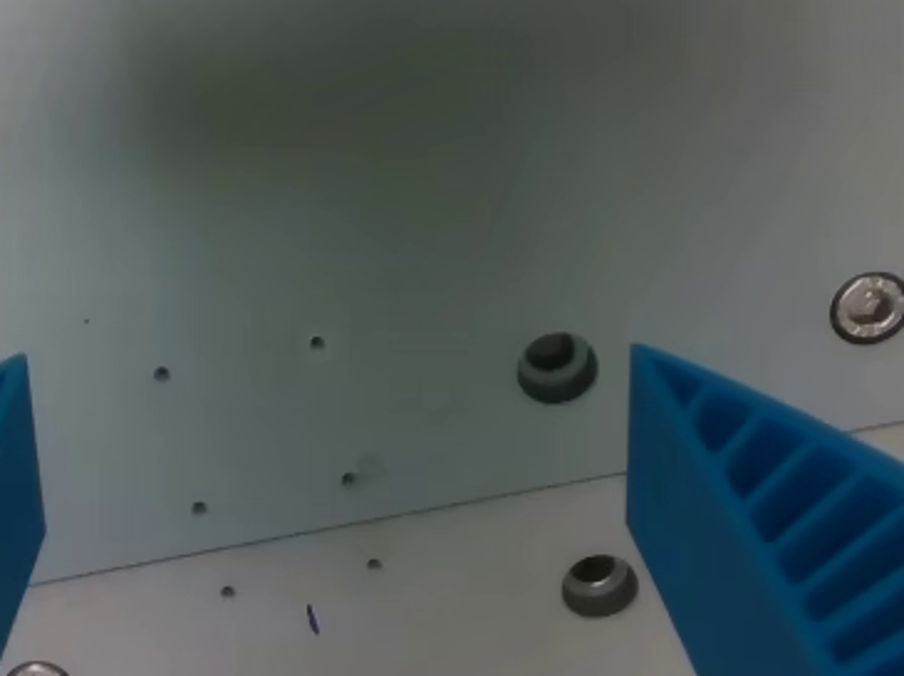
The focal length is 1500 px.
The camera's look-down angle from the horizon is 64°.
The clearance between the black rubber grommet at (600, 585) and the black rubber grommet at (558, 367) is 4.4cm.
